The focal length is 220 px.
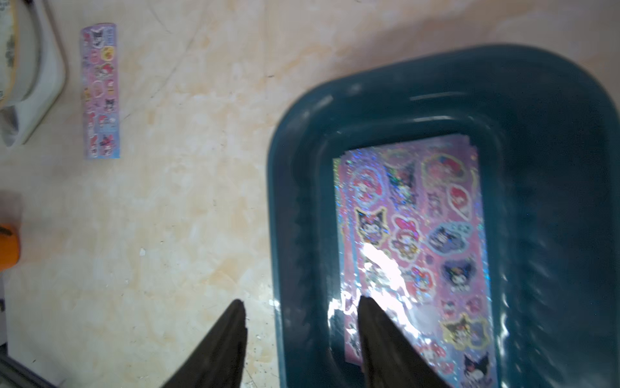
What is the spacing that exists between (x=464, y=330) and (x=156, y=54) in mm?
401

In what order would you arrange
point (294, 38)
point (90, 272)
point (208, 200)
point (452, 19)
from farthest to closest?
point (90, 272) > point (208, 200) > point (294, 38) > point (452, 19)

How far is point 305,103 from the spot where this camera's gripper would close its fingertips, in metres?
0.106

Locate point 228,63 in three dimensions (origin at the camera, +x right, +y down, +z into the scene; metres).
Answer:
(-0.078, -0.121, 0.229)

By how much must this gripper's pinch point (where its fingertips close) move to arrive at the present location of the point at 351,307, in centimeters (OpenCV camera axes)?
(4.2, 4.8, 9.6)

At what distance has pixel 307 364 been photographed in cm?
16.9

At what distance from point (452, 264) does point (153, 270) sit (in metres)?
0.336

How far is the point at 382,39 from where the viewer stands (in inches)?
6.92

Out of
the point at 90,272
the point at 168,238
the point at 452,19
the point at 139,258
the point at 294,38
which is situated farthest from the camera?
the point at 90,272

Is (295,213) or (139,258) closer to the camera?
(295,213)

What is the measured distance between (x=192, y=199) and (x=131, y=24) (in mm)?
229

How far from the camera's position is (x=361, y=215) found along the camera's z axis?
0.590 ft

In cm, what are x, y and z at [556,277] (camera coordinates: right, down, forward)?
(15.9, 5.3, 13.5)

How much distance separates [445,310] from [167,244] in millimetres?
300

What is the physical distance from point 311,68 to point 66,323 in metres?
0.547

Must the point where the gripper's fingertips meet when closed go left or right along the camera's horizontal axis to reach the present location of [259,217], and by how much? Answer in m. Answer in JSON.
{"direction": "left", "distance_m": 0.045}

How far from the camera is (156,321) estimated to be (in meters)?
0.288

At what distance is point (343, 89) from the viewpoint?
0.127 m

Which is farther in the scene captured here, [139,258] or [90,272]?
[90,272]

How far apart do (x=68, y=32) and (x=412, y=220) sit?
1.746ft

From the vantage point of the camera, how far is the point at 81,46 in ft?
1.045

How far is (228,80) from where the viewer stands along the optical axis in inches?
9.07

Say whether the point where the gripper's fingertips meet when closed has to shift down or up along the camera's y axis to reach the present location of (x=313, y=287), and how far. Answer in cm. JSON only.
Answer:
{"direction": "down", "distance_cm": 3.0}

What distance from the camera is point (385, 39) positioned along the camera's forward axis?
175mm

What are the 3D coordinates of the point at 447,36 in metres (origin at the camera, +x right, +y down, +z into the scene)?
(0.108, -0.103, 0.160)

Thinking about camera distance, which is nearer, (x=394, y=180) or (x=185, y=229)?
(x=394, y=180)

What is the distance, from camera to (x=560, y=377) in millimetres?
134
